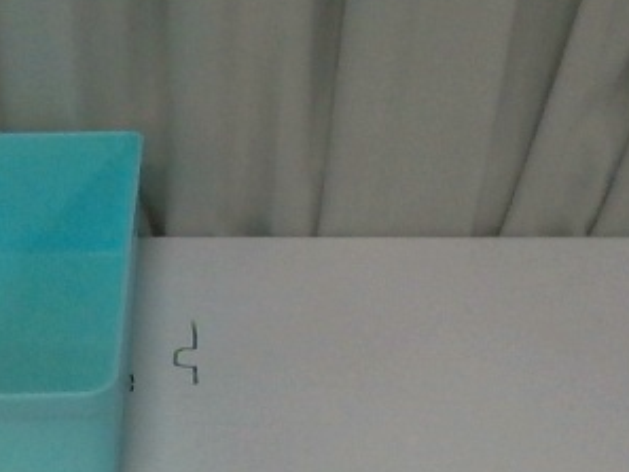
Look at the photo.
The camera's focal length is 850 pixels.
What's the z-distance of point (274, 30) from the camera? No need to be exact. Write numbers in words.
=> Twenty-three inches.
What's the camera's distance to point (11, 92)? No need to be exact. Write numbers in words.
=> Twenty-three inches.
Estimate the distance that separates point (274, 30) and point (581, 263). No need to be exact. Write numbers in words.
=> Thirteen inches.
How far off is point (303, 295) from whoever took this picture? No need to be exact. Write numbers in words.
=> Twenty-five inches.
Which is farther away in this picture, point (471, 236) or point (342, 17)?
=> Point (471, 236).
